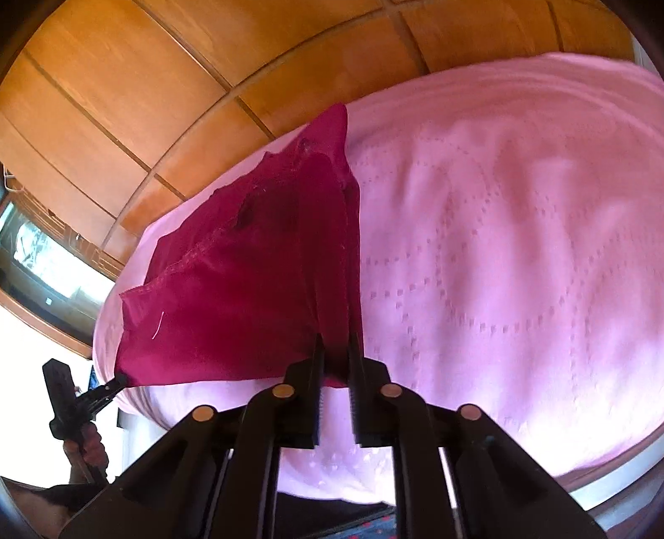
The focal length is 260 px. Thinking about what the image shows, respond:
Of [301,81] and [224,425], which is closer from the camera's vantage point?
[224,425]

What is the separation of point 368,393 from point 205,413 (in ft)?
0.17

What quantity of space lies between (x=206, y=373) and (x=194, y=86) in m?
0.59

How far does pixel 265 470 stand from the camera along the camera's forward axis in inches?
1.77

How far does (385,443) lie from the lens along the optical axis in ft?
0.21

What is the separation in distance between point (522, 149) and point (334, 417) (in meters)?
0.24

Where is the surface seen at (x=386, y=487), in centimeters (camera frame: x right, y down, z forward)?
(2.8, 11.1, 9.4)

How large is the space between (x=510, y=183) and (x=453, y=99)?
0.660ft

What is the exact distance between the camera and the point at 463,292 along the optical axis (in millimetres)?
128

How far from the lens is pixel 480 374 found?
102 millimetres

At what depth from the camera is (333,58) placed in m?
0.38

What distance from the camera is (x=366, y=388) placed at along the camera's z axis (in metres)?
0.08

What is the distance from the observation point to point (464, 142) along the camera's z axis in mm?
191

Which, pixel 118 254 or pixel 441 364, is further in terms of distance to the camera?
pixel 118 254

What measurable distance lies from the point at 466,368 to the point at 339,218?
0.11 m

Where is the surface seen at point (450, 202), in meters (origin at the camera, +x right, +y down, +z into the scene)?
(0.083, -0.048, 0.163)

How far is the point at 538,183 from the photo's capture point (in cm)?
12.8

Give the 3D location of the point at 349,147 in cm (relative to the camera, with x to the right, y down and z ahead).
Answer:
(2.1, -14.8, 28.7)

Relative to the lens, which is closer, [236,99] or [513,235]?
[513,235]

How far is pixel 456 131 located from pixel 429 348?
20.7 cm

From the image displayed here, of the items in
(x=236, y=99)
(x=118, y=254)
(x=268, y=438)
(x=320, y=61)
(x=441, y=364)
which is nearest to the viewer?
(x=268, y=438)

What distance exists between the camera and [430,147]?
208mm

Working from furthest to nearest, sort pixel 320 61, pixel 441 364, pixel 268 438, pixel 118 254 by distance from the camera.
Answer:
pixel 118 254, pixel 320 61, pixel 441 364, pixel 268 438
